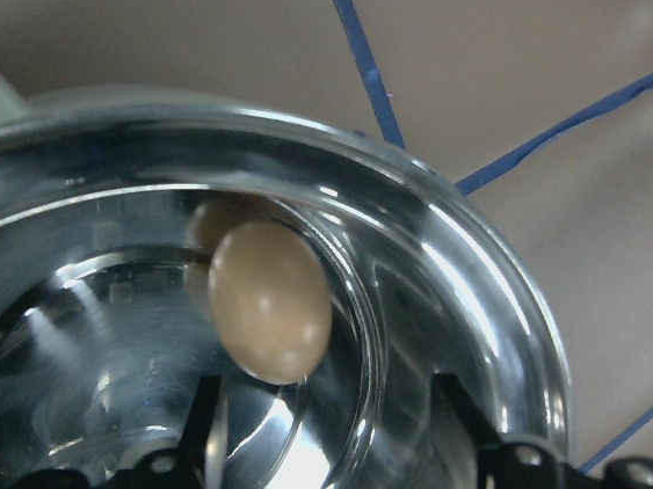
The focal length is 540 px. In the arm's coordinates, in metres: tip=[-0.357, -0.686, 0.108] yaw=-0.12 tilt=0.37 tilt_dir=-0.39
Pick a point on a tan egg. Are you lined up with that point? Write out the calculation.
Tan egg: pixel (270, 298)
Spot straight below the gripper: (297, 370)
Offset right in the picture ≈ -0.007 m
Offset up in the picture ≈ 0.024 m
Picture right, in the arm's axes = (cos(yaw), sin(yaw)) = (cos(-0.12), sin(-0.12)) = (0.993, -0.120)
Picture up, in the arm's axes = (-sin(yaw), cos(yaw)) = (0.120, 0.993)
Move = offset right · picture right + offset up · picture up = -0.007 · (0.993, -0.120) + 0.024 · (0.120, 0.993) = (-0.004, 0.025) m
New position = tip + move = (-0.357, -0.686) + (-0.004, 0.025) = (-0.361, -0.661) m
Length of the move = √((-0.004)² + 0.025²) = 0.025 m
Lined up (within 0.02 m)? 0.025 ≥ 0.02, so no
